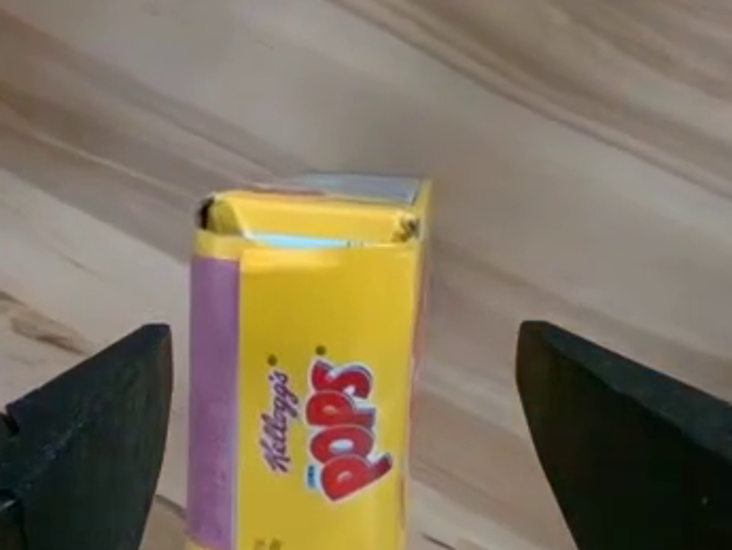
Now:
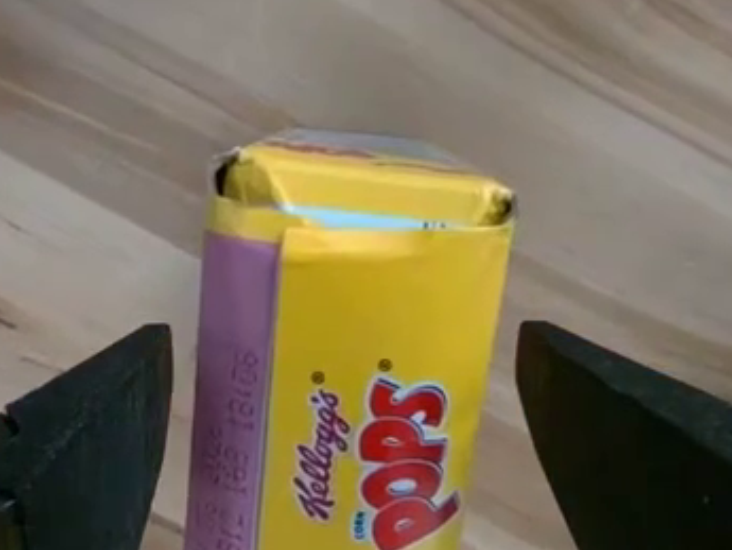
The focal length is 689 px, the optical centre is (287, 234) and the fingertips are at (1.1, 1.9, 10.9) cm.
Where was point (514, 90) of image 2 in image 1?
[506, 131]
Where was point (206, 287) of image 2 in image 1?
[192, 297]
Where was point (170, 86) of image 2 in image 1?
[205, 142]
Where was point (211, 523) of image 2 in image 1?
[203, 477]
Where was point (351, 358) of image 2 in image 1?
[295, 345]
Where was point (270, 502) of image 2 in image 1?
[243, 459]
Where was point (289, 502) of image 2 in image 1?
[257, 458]
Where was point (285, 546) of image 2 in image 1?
[257, 494]
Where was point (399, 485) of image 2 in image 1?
[339, 444]
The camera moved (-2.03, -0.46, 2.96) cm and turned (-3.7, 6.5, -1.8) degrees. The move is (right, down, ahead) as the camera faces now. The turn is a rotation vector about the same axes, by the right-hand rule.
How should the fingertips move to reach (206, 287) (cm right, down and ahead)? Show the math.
Match in image 1: (192, 297)
Lens distortion: small
Without the rotation = (192, 297) rotated by (3.7, -6.5, 1.8) degrees = (110, 249)
Parallax in x = 110 − 206 = -96 px
Pixels from centre = 110 − 287 = -177 px
Depth = (focal length × move right − pixels from centre × move ahead) / parallax = (689 × (-2.03) − (-177) × 2.96) / (-96) = (-1398.67 − (-523.92)) / (-96) = -874.75 / (-96) = 9.1 cm
Right of the camera = (x − centre x) × depth / focal length = (206 − 287) × 9.1 / 689 = -1.1 cm
Down from the camera = (y − centre y) × depth / focal length = (287 − 234) × 9.1 / 689 = 0.7 cm
Offset = (right, down, depth) − fingertips = (-1.1, 0.7, 9.1) − (1.1, 1.9, 10.9) = (-2.2, -1.2, -1.8) cm
Between the fingers? maybe
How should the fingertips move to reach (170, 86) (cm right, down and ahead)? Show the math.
Match in image 1: (205, 142)
Lens distortion: small
Without the rotation = (205, 142) rotated by (3.7, -6.5, 1.8) degrees = (127, 90)
Parallax in x = 127 − 170 = -43 px
Pixels from centre = 127 − 287 = -160 px
Depth = (focal length × move right − pixels from centre × move ahead) / parallax = (689 × (-2.03) − (-160) × 2.96) / (-43) = (-1398.67 − (-473.6)) / (-43) = -925.07 / (-43) = 21.5 cm
Right of the camera = (x − centre x) × depth / focal length = (170 − 287) × 21.5 / 689 = -3.7 cm
Down from the camera = (y − centre y) × depth / focal length = (86 − 234) × 21.5 / 689 = -4.6 cm
Offset = (right, down, depth) − fingertips = (-3.7, -4.6, 21.5) − (1.1, 1.9, 10.9) = (-4.8, -6.5, 10.6) cm
Between the fingers? no
